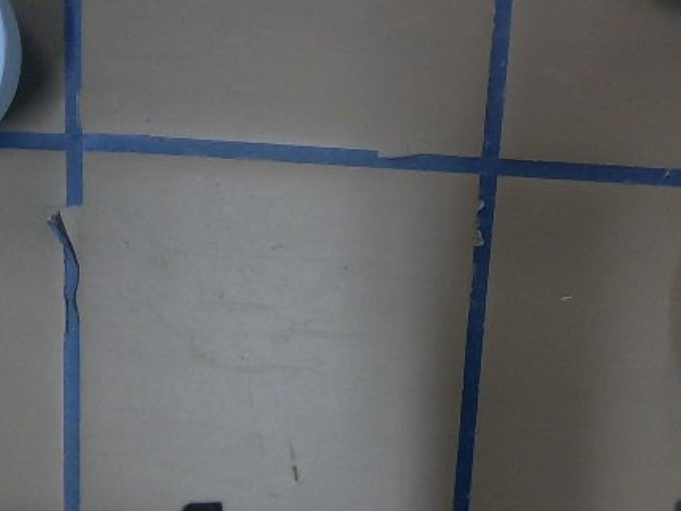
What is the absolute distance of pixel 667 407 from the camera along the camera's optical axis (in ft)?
1.404

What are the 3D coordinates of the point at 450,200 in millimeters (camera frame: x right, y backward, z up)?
(63, -422, 32)

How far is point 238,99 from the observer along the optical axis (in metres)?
0.424

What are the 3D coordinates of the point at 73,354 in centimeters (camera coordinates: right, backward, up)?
(-16.0, -45.4, -6.0)

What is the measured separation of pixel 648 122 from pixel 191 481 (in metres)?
0.345

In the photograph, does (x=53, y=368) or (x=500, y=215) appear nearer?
(x=500, y=215)

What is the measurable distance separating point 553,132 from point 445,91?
6.6 cm

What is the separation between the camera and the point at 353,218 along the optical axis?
42.8 cm

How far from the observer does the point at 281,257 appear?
43.5cm

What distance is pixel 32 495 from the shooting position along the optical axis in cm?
47.0

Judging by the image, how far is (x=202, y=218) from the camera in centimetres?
43.5

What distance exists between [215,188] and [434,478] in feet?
0.717

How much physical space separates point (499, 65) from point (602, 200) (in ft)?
0.318

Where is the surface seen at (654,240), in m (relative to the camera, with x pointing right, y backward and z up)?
(0.181, -0.415, 0.009)

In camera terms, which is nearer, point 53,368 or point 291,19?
point 291,19

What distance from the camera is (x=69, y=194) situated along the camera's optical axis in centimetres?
44.0

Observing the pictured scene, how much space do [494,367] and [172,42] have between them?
0.868 ft

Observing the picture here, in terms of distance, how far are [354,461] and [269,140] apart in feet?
0.654

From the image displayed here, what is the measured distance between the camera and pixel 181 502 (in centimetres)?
46.2

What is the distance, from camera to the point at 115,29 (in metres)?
0.424

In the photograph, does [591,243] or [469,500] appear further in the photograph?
[469,500]
